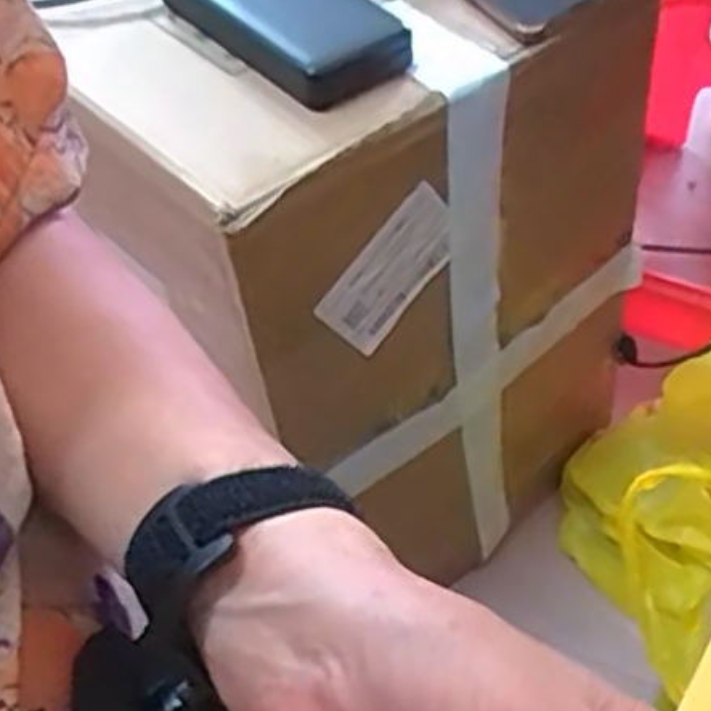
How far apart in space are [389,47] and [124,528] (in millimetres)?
382

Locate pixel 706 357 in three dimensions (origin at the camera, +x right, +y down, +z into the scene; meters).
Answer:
(0.265, 0.001, 0.782)

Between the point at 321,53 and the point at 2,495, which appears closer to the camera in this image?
the point at 2,495

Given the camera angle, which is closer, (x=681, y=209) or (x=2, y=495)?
(x=2, y=495)

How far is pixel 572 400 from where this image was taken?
3.152 feet

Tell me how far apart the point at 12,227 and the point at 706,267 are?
27.53 inches

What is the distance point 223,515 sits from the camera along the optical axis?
26.2 centimetres

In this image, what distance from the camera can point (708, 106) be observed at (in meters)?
1.21

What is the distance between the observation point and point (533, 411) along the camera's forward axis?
97.6cm

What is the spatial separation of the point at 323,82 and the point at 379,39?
0.154 feet

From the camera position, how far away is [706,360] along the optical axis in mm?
783

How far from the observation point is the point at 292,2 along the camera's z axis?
0.62 meters

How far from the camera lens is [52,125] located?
14.13 inches

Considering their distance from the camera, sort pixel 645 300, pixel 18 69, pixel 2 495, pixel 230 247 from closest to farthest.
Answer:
1. pixel 2 495
2. pixel 18 69
3. pixel 230 247
4. pixel 645 300

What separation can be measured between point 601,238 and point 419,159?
228mm

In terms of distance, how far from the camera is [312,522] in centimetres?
26.1

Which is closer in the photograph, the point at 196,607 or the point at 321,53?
the point at 196,607

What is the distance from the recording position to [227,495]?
270 millimetres

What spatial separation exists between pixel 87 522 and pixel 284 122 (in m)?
0.32

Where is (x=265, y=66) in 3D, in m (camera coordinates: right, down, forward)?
(-0.047, -0.154, 0.607)

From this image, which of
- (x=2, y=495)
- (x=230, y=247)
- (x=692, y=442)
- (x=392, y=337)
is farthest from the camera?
(x=692, y=442)

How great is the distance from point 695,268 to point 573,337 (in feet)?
0.40

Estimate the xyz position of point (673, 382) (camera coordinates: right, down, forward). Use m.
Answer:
(0.249, 0.021, 0.814)
